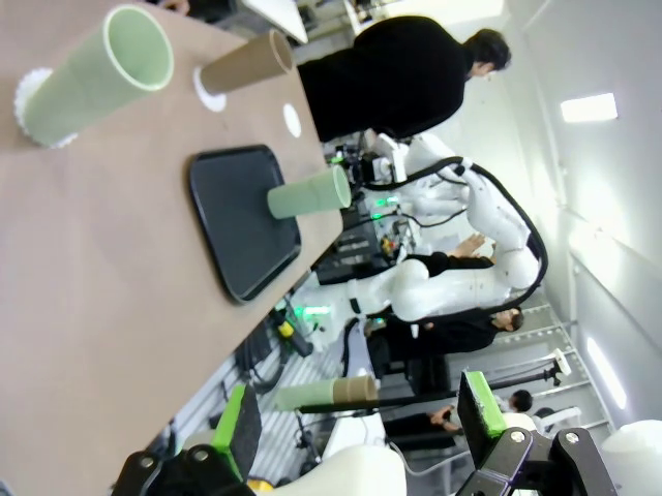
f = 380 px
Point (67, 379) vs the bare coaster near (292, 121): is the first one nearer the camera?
yes

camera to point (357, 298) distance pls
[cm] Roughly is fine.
about 113 centimeters

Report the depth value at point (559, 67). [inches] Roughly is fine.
about 111 inches

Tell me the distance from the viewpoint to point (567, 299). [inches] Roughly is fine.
about 150 inches

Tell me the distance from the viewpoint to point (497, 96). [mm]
about 4447 millimeters

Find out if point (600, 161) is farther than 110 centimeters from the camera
yes

